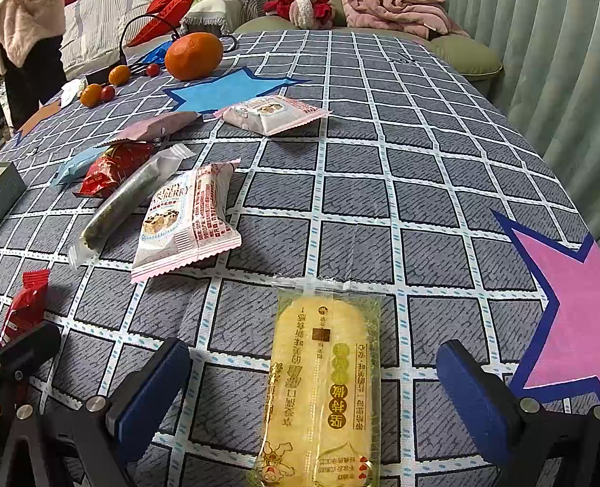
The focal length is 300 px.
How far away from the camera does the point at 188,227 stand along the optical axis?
0.410ft

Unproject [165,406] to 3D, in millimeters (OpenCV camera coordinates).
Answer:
(-45, 53, 80)

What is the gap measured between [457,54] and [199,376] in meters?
1.102

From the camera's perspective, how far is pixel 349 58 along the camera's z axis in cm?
34.1

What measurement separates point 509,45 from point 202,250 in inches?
46.86

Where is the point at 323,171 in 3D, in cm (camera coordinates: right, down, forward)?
(1.4, -4.5, 17.9)

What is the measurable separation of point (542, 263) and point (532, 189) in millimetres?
75

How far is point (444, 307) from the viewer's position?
11.8 centimetres

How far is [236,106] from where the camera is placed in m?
0.206

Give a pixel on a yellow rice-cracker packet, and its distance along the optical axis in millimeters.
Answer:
[322,402], 84 millimeters

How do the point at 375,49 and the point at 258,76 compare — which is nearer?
the point at 258,76

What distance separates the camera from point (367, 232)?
0.145m

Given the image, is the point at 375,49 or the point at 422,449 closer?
the point at 422,449

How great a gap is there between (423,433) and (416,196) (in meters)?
0.127

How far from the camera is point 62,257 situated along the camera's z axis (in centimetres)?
14.2

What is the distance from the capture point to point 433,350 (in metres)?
0.106

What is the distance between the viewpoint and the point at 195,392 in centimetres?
9.8

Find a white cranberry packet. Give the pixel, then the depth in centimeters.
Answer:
[186,221], 12.7 centimeters

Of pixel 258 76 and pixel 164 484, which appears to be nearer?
pixel 164 484
